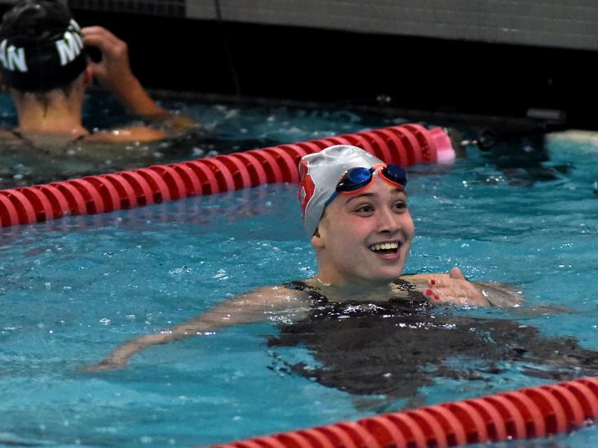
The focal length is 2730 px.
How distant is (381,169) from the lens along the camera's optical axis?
921 centimetres

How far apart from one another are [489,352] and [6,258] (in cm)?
321

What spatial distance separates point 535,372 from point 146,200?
4.80 m

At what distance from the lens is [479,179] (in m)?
13.8

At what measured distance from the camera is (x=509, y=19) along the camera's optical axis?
15.5 metres

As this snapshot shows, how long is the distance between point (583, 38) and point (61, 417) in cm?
770

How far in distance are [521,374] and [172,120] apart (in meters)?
7.20

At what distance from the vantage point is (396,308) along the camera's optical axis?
30.7ft

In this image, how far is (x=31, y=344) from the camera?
9338mm

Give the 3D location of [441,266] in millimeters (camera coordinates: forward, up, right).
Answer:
(11314, -176, 590)

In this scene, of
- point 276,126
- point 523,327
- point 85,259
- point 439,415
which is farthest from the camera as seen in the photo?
point 276,126

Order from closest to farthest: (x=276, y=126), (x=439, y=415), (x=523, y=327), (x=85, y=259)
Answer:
(x=439, y=415) → (x=523, y=327) → (x=85, y=259) → (x=276, y=126)

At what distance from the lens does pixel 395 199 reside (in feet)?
30.0

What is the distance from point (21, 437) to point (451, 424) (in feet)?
4.01

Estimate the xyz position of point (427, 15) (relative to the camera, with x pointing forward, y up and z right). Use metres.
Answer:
(16.00, 1.22, 0.75)

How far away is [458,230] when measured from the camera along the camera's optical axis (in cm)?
1221

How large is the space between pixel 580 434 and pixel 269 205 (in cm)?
536

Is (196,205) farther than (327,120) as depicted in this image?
No

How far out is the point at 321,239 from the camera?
9446 millimetres

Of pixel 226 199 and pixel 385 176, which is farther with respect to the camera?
pixel 226 199

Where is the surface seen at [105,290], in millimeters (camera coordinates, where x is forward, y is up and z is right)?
(10558, -258, -748)

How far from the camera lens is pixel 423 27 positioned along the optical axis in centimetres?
1607

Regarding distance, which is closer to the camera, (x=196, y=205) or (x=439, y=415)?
(x=439, y=415)
